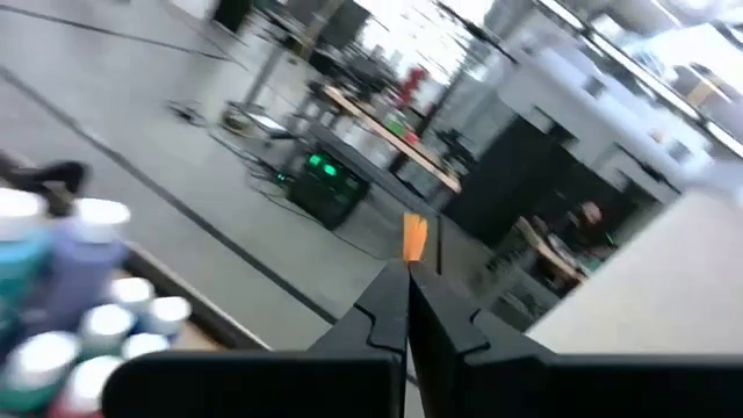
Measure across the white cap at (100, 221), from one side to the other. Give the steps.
Real span ≈ 3.2 cm
Opposite edges: (99, 243), (102, 200)
Apparent span = √((102 - 99)² + (243 - 200)²) = 43 px
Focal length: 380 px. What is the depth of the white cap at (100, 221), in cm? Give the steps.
Distance from the camera = focal length · real span / apparent span = 380 · 3.2 / 43 = 28.3 cm
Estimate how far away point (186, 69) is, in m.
3.725
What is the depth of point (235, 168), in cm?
275.3
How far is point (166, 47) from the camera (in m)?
3.956
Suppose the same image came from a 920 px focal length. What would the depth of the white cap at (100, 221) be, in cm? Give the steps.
Distance from the camera = focal length · real span / apparent span = 920 · 3.2 / 43 = 68.5 cm
